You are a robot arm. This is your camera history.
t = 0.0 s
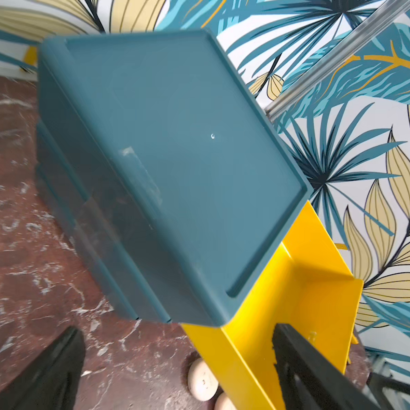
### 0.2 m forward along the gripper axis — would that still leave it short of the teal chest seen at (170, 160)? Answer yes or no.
No.

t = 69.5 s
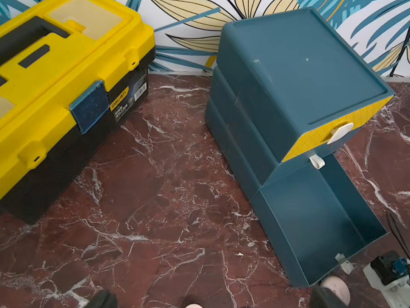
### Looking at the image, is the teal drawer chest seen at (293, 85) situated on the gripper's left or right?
Easy: right.

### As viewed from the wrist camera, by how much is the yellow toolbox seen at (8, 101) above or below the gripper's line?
Estimate: 0.002 m up.

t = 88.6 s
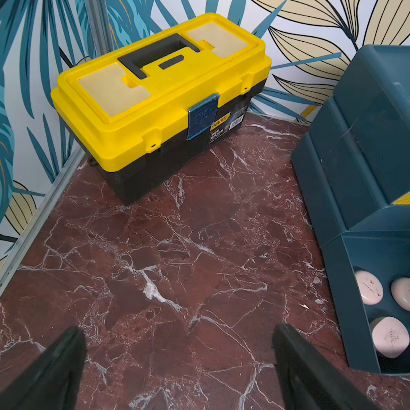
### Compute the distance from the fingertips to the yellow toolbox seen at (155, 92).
Something like 0.308 m.

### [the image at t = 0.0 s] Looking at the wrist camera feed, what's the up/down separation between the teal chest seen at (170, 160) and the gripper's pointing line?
It's 0.040 m up.

